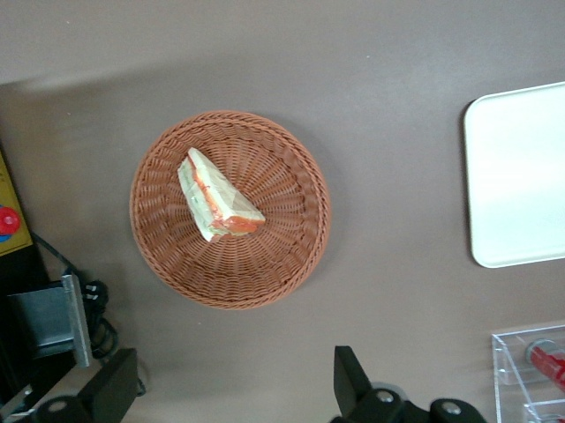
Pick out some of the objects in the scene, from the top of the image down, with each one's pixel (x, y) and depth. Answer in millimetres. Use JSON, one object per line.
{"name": "white tray", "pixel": [515, 140], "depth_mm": 506}
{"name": "brown wicker basket", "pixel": [259, 157], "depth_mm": 517}
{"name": "sandwich", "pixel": [219, 211], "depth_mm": 424}
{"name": "red emergency stop button", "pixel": [10, 220], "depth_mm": 510}
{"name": "clear acrylic box", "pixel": [523, 394], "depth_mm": 593}

